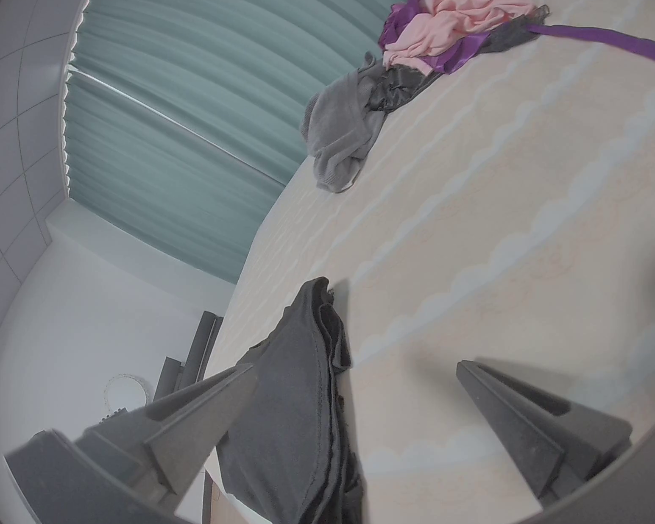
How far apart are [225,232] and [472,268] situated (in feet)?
7.649

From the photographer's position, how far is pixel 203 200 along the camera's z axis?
1.860 meters

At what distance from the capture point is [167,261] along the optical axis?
233.8 cm

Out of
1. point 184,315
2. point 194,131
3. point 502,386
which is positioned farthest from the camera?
point 184,315

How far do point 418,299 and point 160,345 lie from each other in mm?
2979

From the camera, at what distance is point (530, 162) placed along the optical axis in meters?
0.092

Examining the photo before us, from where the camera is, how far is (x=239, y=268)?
251.6 centimetres

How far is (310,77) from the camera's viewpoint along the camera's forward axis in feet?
3.719

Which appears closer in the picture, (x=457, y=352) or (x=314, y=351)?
(x=457, y=352)

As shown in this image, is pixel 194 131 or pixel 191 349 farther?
pixel 191 349

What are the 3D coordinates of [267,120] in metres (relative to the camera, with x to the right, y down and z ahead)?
(-0.435, -0.975, 1.354)

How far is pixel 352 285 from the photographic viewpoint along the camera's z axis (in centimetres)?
21.0

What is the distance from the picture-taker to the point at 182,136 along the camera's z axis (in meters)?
1.416

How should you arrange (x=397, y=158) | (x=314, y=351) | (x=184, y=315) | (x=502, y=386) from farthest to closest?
(x=184, y=315) > (x=397, y=158) > (x=314, y=351) > (x=502, y=386)

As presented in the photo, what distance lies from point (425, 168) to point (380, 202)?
61mm

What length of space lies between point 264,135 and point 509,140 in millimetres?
1665

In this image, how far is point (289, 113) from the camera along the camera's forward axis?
4.309 feet

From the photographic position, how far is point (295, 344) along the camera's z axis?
0.657ft

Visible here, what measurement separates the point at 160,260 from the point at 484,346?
3022 millimetres

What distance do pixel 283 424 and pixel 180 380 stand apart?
248.7 centimetres

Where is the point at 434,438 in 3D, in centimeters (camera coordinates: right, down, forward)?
(5.0, 8.8, 8.3)

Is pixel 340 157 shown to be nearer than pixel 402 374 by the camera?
No

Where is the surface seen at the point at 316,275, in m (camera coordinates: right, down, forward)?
(-0.014, 0.018, 0.292)
